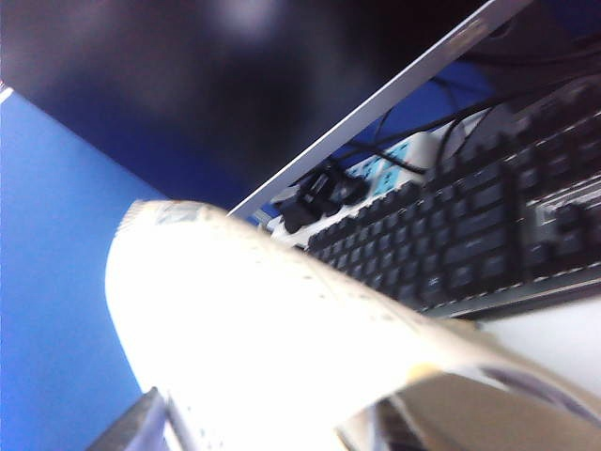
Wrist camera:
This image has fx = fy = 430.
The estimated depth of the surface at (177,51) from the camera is 0.301 m.
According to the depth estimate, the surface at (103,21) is 0.296 m from the camera.
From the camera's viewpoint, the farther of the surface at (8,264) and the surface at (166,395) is the surface at (8,264).
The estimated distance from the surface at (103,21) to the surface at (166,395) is 0.289 m.
